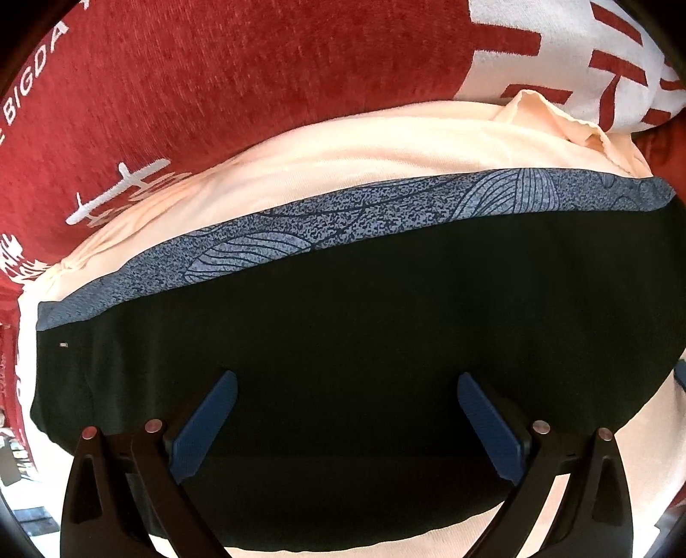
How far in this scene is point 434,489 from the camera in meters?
0.092

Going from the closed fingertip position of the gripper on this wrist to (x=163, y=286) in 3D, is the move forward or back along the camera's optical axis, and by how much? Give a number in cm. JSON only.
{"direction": "forward", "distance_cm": 2.8}

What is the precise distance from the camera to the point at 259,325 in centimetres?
14.0

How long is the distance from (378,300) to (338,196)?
6.5 centimetres

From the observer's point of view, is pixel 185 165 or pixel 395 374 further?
pixel 185 165

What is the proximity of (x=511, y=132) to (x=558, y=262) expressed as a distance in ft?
0.342

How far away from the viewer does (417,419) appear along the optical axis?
108 mm

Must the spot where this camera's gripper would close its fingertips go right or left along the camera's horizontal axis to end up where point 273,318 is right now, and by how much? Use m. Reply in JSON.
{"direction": "left", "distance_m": 0.038}

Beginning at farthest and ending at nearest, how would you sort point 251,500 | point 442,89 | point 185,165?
1. point 185,165
2. point 442,89
3. point 251,500

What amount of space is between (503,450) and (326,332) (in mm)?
98

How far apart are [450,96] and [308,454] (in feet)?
0.791

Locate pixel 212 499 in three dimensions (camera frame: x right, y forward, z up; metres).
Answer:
(-0.078, 0.104, -0.122)

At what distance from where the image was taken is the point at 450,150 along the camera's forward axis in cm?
14.6

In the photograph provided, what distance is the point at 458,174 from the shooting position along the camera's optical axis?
14.0 cm

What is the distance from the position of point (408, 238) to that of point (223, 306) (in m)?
0.116

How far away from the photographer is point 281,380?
12.7 centimetres

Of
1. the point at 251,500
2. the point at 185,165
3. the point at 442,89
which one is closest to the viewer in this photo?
the point at 251,500

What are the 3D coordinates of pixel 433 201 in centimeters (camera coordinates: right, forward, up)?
(5.1, 13.9, 5.2)

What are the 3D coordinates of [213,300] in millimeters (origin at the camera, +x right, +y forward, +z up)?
(-82, 151, -5)

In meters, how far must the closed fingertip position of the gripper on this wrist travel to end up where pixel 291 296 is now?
0.045

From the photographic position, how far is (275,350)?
0.133m

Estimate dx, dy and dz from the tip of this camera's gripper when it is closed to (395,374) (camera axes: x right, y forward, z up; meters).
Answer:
(0.024, -0.012, -0.004)

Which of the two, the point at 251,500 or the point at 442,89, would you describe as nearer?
the point at 251,500

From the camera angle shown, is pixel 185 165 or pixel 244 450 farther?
pixel 185 165

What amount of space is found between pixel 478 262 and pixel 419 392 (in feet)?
0.245

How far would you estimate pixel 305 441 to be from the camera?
113 millimetres

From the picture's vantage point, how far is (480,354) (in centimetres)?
11.4
